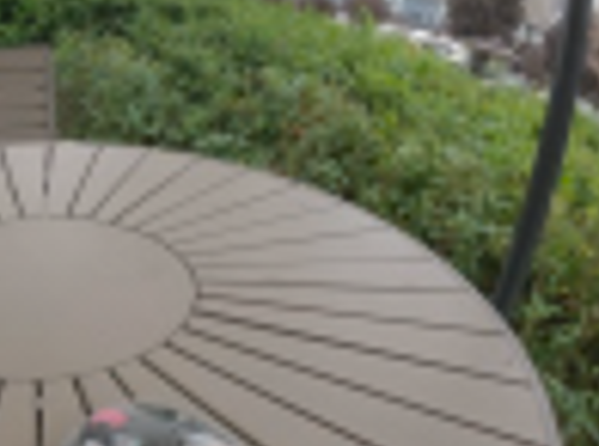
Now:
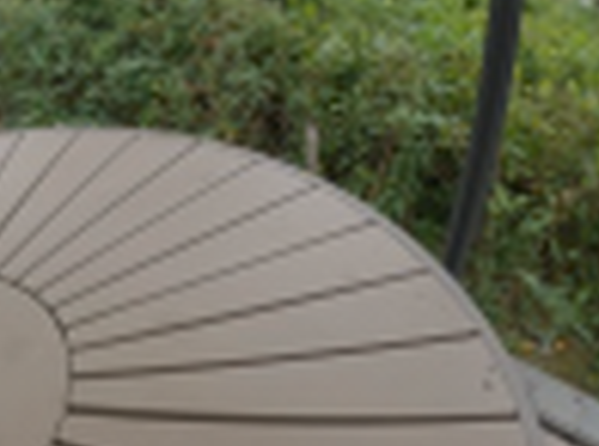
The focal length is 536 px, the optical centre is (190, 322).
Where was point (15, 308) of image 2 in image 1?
[151, 251]
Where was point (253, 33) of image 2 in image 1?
[337, 130]
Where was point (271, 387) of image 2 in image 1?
[350, 330]
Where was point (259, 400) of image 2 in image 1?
[341, 335]
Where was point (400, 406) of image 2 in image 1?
[444, 360]
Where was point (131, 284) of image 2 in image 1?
[245, 254]
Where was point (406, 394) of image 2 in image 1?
[448, 355]
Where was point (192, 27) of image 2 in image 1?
[283, 114]
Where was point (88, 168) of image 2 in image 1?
[209, 182]
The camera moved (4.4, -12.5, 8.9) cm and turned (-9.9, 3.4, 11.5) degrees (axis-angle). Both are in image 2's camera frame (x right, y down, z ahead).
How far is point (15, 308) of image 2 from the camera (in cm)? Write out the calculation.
In image 1: (151, 251)
Lens distortion: too large to triangulate
Estimated depth: about 37.3 cm
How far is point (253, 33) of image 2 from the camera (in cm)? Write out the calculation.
In image 1: (337, 130)
Lens distortion: too large to triangulate
Estimated depth: about 175.3 cm
